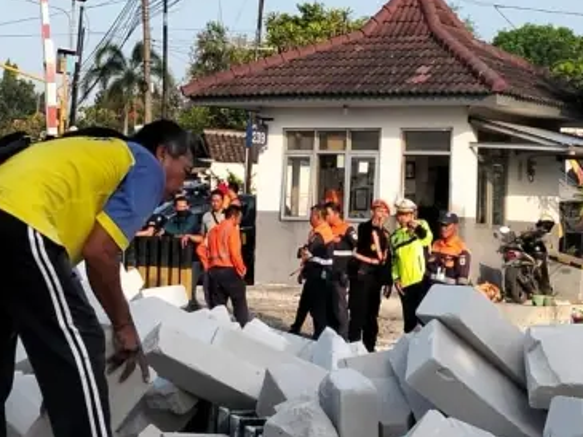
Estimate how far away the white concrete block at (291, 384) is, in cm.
512.1
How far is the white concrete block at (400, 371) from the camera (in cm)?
512.3
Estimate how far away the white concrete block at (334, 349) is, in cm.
641.0
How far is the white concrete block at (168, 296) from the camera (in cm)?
846.9
